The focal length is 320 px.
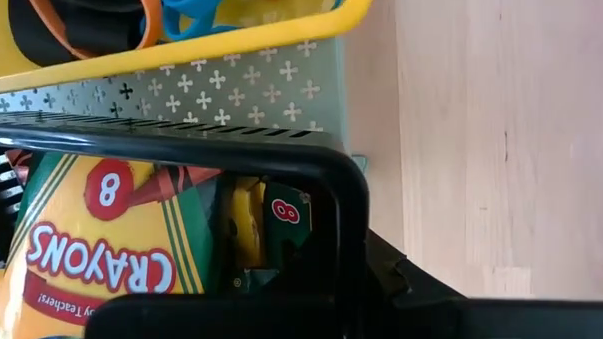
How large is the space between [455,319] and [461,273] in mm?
258

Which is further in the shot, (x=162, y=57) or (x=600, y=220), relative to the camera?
(x=600, y=220)

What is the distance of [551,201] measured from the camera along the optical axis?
22.9cm

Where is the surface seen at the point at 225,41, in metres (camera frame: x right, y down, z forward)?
(-0.021, -0.036, 0.091)

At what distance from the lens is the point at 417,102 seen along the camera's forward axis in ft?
0.792

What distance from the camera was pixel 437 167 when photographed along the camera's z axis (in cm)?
24.7

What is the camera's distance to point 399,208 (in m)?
0.263

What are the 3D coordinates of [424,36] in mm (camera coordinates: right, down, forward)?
(88, -95, 231)

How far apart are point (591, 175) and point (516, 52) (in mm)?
100

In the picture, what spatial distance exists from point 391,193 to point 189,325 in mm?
241

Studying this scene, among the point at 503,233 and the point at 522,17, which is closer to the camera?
the point at 522,17

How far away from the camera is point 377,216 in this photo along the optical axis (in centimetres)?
27.0

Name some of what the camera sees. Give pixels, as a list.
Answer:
- black mesh tray [183,150]
- crayon box [93,250]

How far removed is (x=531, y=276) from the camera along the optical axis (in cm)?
24.3

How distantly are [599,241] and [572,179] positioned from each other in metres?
0.050

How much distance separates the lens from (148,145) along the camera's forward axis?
0.281 ft

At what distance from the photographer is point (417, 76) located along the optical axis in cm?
23.8

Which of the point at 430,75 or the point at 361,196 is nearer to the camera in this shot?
the point at 361,196
